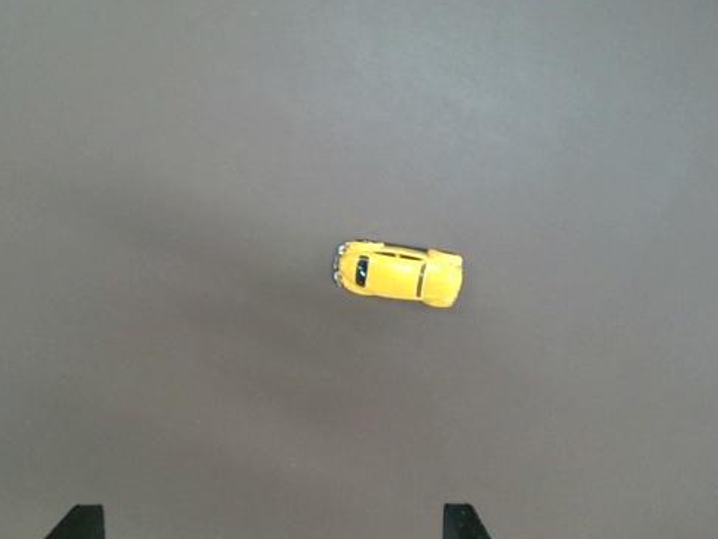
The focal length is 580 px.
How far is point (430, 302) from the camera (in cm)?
48.5
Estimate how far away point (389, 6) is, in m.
0.45
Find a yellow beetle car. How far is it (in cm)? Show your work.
Location: (371, 268)
Edge pixels: (334, 261), (461, 282)
Size in the image = sqrt((461 - 334)**2 + (282 - 261)**2) = 129 px
True size ~ 10.8 cm
Distance from the camera = focal length * true size / size in the image = 580 * 10.8 / 129 = 48.6 cm
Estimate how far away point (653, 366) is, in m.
0.50
